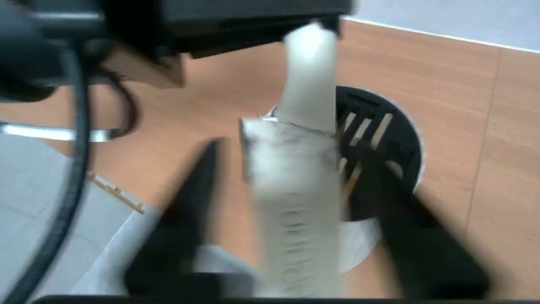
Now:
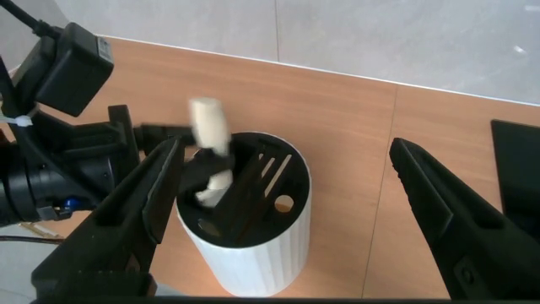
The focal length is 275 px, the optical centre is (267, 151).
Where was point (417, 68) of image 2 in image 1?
[539, 26]
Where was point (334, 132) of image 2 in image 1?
[418, 101]
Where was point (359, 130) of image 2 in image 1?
[448, 101]
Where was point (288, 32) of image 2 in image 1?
out of view
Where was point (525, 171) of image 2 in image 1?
out of view
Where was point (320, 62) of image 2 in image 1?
[404, 18]
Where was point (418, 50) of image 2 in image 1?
out of view
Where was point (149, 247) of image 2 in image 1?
on the gripper
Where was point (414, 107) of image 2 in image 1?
[525, 76]
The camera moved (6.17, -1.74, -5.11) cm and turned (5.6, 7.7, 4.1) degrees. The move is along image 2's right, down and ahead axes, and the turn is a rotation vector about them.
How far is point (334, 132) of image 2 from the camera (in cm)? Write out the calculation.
Match in image 1: (418, 101)
Lens distortion: small
With the camera's turn undone = (418, 101) rotated by (-5.6, -7.7, -4.1) degrees = (369, 122)
Shift in x = 369 − 334 = 35 px
Pixels from centre = 369 − 267 = 102 px
Depth = (focal length × move right − pixels from centre × move ahead) ÷ shift = (275 × 6.17 − 102 × (-5.11)) ÷ 35 = (1696.75 − (-521.22)) ÷ 35 = 2217.97 ÷ 35 = 63.4 cm
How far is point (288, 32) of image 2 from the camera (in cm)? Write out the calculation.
Match in image 1: out of view, so can't triangulate
Depth by eye ≈ 67.5 cm
